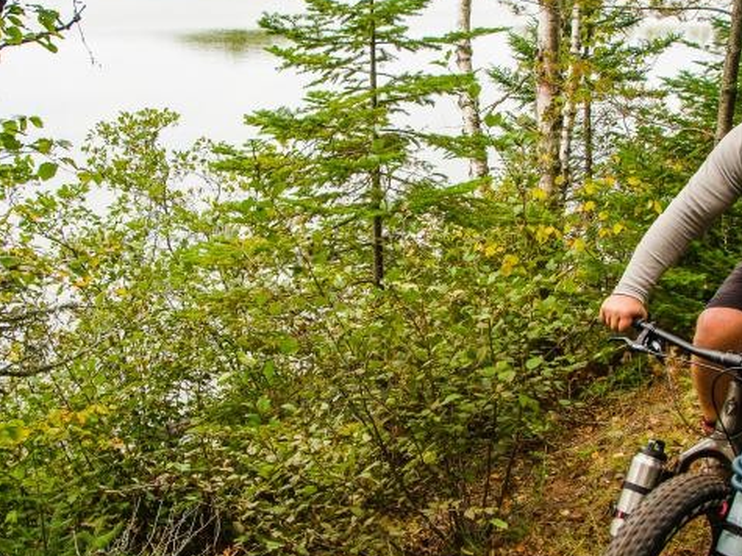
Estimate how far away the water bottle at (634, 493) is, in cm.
258.6
